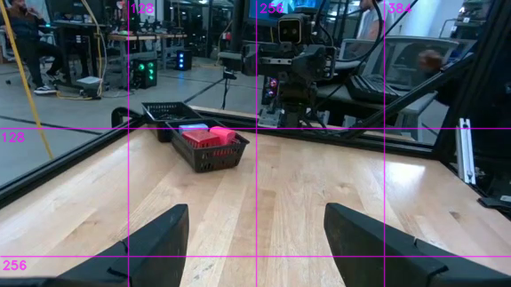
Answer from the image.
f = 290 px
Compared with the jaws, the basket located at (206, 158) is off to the left.
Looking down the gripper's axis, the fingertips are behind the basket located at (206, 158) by 37.6 cm.
